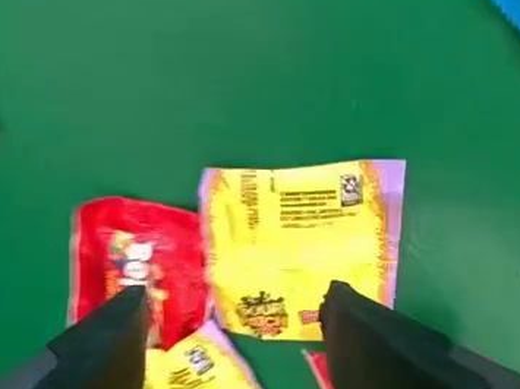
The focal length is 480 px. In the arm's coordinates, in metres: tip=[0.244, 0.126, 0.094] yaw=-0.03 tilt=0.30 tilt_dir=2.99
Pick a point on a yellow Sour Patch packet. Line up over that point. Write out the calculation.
Yellow Sour Patch packet: at (301, 223)
Going straight down, the gripper lands at: (289, 197)
Error right in the image ~ 0.005 m
Error up in the image ~ -0.011 m
Image right, in the arm's axes = (cos(yaw), sin(yaw)) = (cos(-0.03), sin(-0.03)) = (1.000, -0.030)
Image up, in the arm's axes = (-sin(yaw), cos(yaw)) = (0.030, 1.000)
Move = error right * image right + error up * image up = 0.005 * (1.000, -0.030) + (-0.011) * (0.030, 1.000) = (0.005, -0.011) m
Target = tip + move = (0.244, 0.126) + (0.005, -0.011) = (0.249, 0.115) m
Distance to move = sqrt(0.005**2 + (-0.011)**2) = 0.012 m
Already lined up (within 0.02 m)? 0.012 < 0.02, so yes
